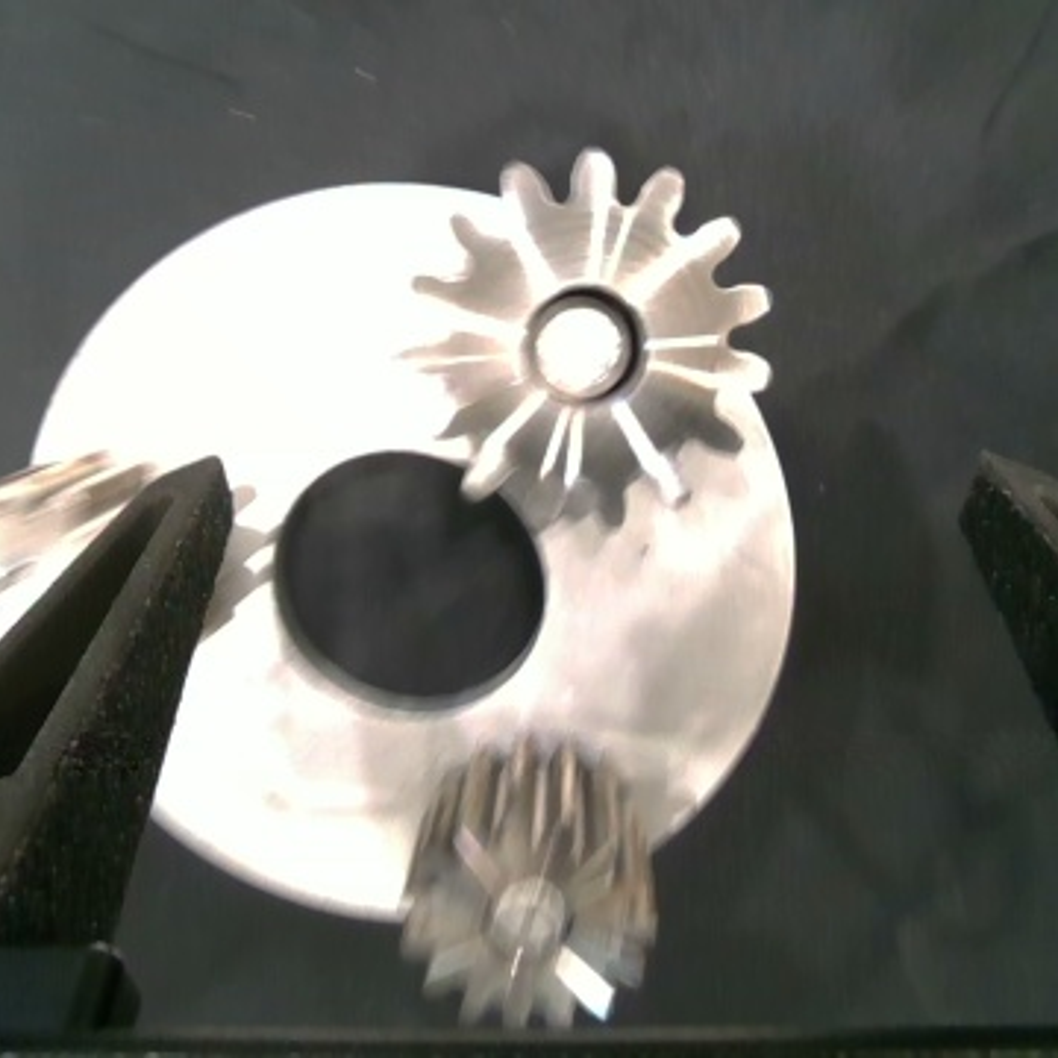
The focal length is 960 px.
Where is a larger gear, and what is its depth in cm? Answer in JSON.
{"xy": [586, 362], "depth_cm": 13.6}
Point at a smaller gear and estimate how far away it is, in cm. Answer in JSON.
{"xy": [533, 871], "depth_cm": 16.5}
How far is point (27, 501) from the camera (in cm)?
14.2
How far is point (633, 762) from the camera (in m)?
0.178
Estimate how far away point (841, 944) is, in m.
0.191
